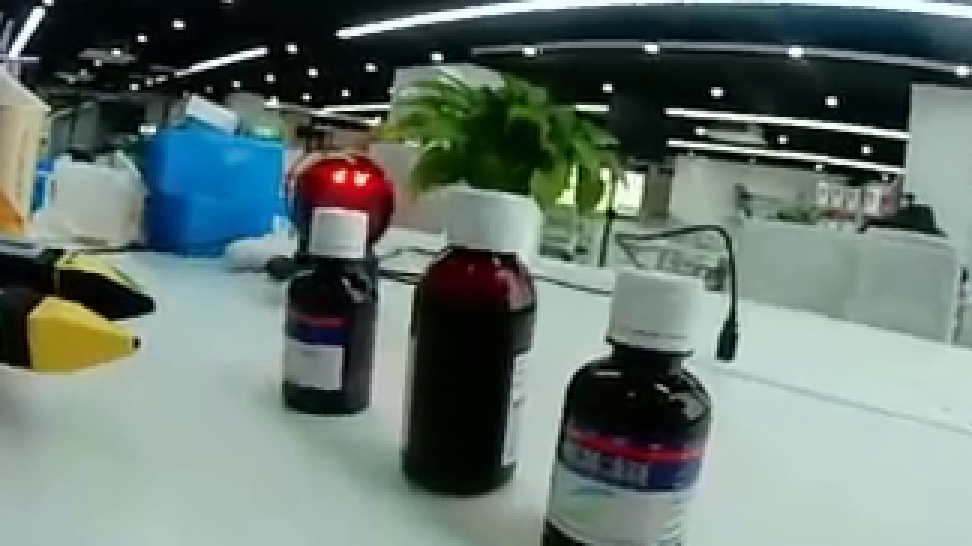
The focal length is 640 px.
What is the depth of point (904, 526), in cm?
24.6
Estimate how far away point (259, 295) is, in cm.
54.7
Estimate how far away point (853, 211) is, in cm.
482.9
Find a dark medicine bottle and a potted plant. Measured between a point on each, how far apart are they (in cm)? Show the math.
Dark medicine bottle: at (637, 421), depth ≈ 17.8 cm
Potted plant: at (511, 139), depth ≈ 92.8 cm
Offset in the image plane ≈ 28.5 cm
Depth offset = 92.8 - 17.8 = 75.0 cm
Straight-line distance = √(offset in the image plane² + depth offset²) = √(28.5² + 75.0²) = 80.2 cm
